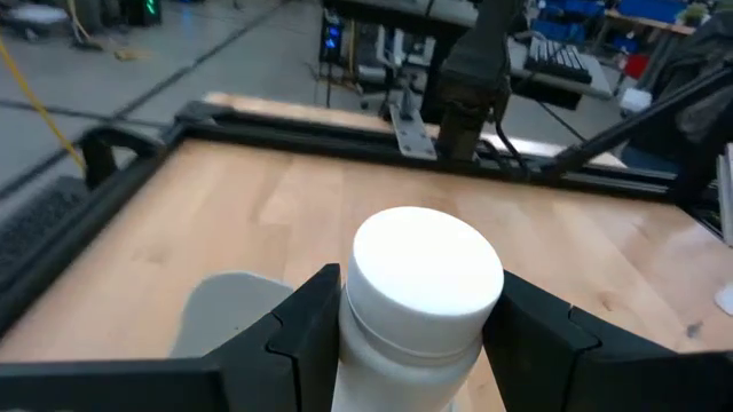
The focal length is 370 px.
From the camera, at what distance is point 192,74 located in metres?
3.12

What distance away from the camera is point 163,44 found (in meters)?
3.83

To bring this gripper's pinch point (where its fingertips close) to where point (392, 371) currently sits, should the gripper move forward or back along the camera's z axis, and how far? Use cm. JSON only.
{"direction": "back", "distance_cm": 2.7}

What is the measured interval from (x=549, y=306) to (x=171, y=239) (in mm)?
325

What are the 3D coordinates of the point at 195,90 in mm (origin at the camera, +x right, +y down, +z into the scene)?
(-1339, -913, 2828)

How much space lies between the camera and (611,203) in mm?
533

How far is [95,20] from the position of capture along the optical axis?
3657mm

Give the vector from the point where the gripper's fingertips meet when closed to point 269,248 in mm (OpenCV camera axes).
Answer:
(-100, 16, 226)

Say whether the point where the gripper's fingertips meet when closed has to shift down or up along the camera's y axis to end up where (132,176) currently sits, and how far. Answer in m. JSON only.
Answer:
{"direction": "up", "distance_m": 0.052}

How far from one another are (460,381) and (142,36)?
4937 millimetres

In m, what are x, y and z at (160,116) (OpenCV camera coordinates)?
(-1.366, -0.613, 2.407)

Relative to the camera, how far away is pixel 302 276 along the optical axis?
31.4 centimetres

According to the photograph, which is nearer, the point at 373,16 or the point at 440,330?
the point at 440,330

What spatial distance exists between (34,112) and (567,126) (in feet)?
13.08

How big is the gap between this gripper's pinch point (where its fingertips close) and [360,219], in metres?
0.29

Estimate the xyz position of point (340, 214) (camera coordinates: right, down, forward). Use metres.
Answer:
(-0.031, 0.005, 0.399)

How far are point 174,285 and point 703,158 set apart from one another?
0.69 m

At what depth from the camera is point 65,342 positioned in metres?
0.23

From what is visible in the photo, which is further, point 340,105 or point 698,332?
point 340,105

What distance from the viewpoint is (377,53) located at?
3.36 m

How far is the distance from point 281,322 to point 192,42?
4.76 m

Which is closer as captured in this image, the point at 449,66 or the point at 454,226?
the point at 454,226

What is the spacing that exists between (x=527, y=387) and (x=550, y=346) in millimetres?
15

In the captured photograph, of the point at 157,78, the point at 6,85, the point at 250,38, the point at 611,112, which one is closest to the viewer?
the point at 6,85

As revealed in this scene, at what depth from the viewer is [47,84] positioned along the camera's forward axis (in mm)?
2576

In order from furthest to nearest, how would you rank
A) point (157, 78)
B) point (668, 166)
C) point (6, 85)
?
point (157, 78) > point (6, 85) > point (668, 166)

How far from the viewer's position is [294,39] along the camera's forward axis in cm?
466.2
